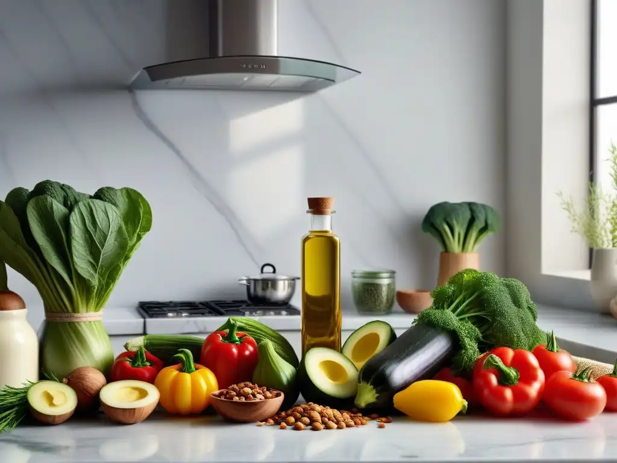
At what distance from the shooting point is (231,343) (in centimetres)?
127

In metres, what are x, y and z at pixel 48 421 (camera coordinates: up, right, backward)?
(-0.29, -0.39, -1.13)

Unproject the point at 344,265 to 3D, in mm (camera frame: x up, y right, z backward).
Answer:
(-156, 164, -3404)

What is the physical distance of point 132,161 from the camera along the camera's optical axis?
316cm

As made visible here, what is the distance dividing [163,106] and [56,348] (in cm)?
212

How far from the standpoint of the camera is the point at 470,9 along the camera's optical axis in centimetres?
355

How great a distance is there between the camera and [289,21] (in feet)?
10.8

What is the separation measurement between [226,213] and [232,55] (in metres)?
0.77

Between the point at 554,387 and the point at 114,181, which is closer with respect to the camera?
the point at 554,387

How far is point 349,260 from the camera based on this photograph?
3.42 m

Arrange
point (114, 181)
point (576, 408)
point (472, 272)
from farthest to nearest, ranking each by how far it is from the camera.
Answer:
point (114, 181) > point (472, 272) > point (576, 408)

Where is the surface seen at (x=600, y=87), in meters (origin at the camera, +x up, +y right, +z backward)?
(0.65, 1.32, -3.35)

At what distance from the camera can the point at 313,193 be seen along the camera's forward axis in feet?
11.0

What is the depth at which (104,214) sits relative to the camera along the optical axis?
1188mm

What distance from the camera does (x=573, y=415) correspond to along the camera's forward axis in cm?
118

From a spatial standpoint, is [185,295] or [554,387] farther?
[185,295]

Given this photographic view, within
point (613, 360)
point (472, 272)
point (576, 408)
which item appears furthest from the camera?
point (613, 360)

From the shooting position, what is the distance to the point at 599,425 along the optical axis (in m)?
1.17

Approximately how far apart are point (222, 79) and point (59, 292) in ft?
6.23

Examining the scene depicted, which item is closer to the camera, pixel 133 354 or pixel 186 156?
pixel 133 354

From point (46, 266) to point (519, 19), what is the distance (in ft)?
9.52

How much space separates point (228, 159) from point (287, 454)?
2.37 m

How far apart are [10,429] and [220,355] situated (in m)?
0.34
